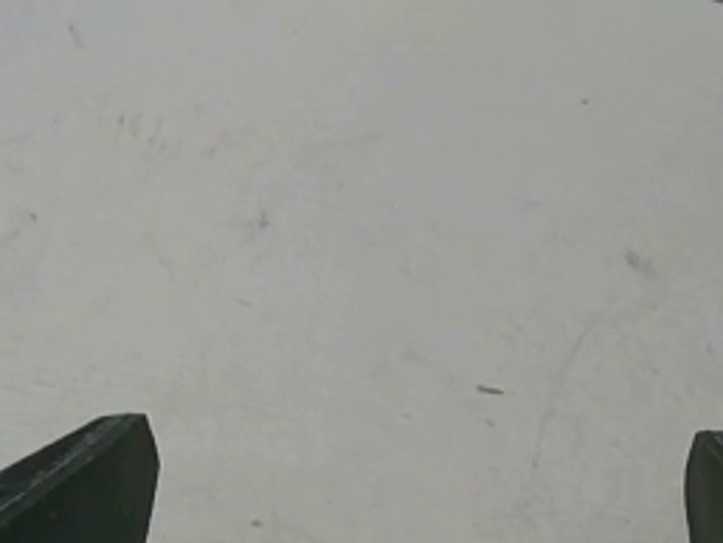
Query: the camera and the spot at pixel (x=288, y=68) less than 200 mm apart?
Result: No
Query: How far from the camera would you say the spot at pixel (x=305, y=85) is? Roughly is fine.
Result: 556 mm
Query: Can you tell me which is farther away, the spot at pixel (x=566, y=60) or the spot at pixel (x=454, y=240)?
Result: The spot at pixel (x=566, y=60)
